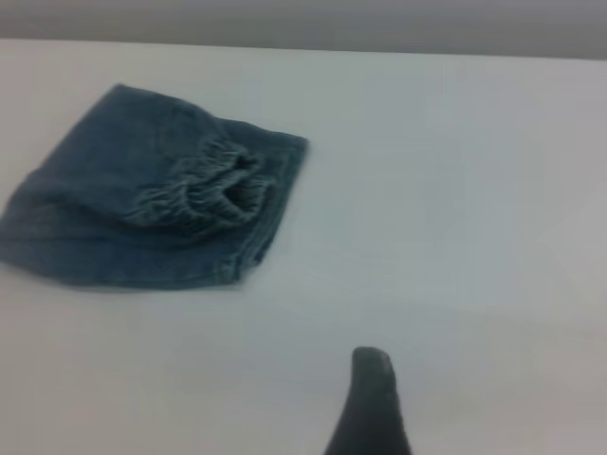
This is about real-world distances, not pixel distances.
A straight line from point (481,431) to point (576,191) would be 261 mm long.
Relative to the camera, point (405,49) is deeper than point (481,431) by 364 mm.
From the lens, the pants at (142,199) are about 524 mm away.
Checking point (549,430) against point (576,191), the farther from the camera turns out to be point (576,191).
